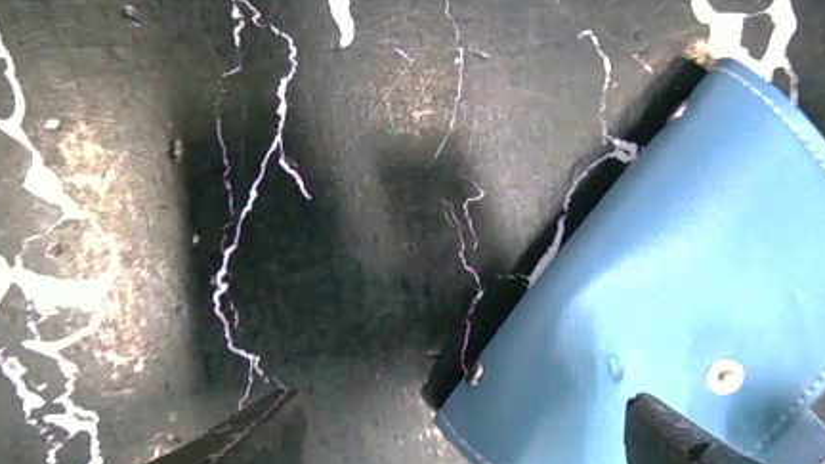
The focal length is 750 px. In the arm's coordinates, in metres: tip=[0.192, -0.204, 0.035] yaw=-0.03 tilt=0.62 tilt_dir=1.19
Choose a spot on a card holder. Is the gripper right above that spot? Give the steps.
Card holder: pixel (738, 266)
Spot straight below the gripper: (433, 360)
Gap right in the image ≈ 0.065 m
Gap up in the image ≈ 0.024 m
Image right, in the arm's axes = (cos(yaw), sin(yaw)) = (cos(-0.03), sin(-0.03)) = (1.000, -0.030)
Image up, in the arm's axes = (-sin(yaw), cos(yaw)) = (0.030, 1.000)
Move = gap right · image right + gap up · image up = 0.065 · (1.000, -0.030) + 0.024 · (0.030, 1.000) = (0.066, 0.022) m
Goal = tip + move = (0.192, -0.204) + (0.066, 0.022) = (0.258, -0.182) m
Distance to move = √(0.066² + 0.022²) = 0.070 m
Lined up (within 0.02 m)? 0.070 ≥ 0.02, so no
